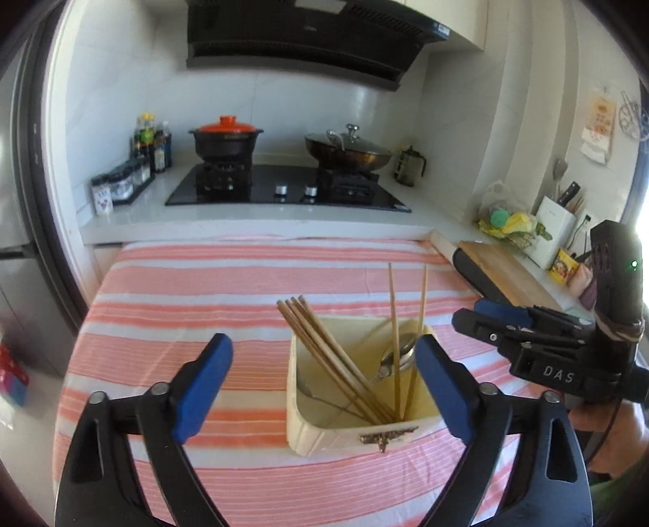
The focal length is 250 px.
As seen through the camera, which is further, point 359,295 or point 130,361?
point 359,295

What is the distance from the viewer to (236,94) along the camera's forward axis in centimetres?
80.2

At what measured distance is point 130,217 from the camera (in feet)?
1.624

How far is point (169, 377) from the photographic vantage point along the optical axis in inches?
10.82

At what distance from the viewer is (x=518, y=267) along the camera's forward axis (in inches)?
22.63

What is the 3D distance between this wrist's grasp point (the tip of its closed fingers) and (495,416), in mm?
95

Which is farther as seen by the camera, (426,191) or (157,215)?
(426,191)

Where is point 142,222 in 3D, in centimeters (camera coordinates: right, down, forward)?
(-43.4, -11.2, 48.7)

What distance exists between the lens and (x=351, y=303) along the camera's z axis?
0.466 metres

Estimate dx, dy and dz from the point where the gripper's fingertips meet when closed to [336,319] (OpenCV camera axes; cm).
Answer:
(1.5, 2.0, 13.5)

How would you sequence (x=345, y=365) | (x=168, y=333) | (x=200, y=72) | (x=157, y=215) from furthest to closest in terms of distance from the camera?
(x=200, y=72)
(x=157, y=215)
(x=168, y=333)
(x=345, y=365)

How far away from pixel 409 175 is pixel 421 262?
63.9 centimetres

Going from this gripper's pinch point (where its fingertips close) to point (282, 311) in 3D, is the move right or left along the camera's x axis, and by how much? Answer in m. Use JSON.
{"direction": "left", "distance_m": 0.039}

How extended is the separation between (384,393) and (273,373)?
152 mm

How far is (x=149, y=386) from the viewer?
0.255m

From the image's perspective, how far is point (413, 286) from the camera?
0.543 metres

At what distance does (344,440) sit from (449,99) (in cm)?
119.8

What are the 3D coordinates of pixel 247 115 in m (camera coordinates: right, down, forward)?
(-0.312, -0.641, 0.874)

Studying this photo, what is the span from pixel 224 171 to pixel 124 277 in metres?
0.452

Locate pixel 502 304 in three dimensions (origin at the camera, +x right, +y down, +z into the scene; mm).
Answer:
(164, 33, 183)

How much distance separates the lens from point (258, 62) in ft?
2.235

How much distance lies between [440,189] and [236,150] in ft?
2.674

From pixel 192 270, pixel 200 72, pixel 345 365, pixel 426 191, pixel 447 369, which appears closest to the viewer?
pixel 447 369

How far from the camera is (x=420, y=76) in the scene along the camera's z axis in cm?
89.6

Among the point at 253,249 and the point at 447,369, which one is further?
the point at 253,249

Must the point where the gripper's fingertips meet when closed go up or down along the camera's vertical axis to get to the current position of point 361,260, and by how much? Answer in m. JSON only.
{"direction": "up", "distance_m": 0.055}

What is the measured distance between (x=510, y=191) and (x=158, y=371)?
1129mm
